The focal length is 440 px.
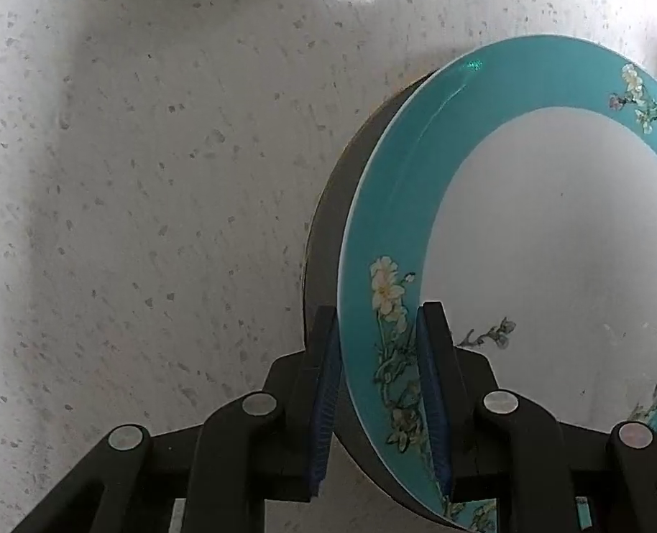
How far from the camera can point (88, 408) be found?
17.2 cm

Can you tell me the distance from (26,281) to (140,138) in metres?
0.09

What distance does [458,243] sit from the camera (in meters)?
0.13

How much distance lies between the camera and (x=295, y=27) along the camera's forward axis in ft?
0.63

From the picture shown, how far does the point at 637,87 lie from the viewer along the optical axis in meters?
0.15

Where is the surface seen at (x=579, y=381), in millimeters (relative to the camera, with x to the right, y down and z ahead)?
(90, 46, 142)

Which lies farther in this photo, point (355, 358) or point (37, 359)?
point (37, 359)

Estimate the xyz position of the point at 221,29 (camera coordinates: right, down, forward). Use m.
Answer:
(-0.054, -0.110, 0.186)

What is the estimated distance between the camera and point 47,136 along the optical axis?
6.76 inches

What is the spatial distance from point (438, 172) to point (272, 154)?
8.5 cm

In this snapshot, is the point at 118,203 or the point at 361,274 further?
the point at 118,203

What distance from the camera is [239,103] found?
18.7cm

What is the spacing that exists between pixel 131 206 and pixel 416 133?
0.407 feet

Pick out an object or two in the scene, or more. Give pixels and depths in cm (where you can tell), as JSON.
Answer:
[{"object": "teal-rimmed floral plate", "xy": [559, 240], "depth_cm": 14.5}, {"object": "grey plate", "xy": [333, 205]}]

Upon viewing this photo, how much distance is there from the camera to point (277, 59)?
0.624 feet

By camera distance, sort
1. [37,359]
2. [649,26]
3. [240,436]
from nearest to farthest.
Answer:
1. [240,436]
2. [37,359]
3. [649,26]

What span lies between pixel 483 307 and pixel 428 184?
43 mm

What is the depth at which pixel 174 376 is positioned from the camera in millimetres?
180
